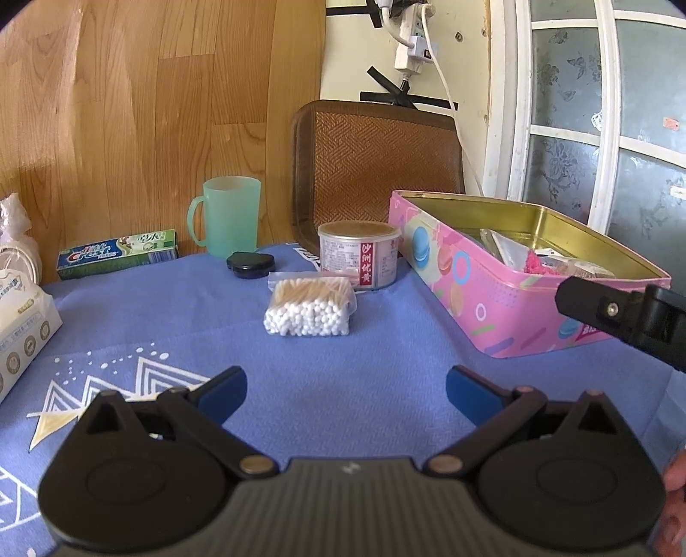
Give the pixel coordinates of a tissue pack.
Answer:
(22, 330)

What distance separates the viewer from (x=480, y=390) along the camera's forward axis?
0.358ft

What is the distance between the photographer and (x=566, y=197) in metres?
0.543

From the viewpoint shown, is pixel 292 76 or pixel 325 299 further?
pixel 292 76

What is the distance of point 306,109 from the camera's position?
0.447 metres

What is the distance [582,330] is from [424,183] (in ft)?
1.408

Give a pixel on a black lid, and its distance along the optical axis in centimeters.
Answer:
(251, 265), 33.6 centimeters

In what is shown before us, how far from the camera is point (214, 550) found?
34 millimetres

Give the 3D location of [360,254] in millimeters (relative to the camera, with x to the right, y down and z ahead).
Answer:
(9, -38, 303)

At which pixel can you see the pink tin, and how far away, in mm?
(493, 291), 214 mm

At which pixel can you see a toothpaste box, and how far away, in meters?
[118,254], 0.358 meters

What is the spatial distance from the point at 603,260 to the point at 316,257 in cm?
42.9

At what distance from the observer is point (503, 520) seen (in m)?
0.039

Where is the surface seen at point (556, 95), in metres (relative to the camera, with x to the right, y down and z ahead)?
(0.443, -0.432, 0.483)

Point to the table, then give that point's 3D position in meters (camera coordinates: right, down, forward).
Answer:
(377, 343), at (0.019, 0.036, 0.237)

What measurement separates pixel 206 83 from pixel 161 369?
42.2 cm

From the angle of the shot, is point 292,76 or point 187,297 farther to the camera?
point 292,76

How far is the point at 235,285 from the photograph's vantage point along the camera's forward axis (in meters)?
0.322

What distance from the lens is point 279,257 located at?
395mm

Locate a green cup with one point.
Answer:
[230,217]

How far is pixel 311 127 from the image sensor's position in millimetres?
456

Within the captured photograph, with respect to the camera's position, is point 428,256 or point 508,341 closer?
point 508,341

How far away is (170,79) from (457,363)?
1.715 feet
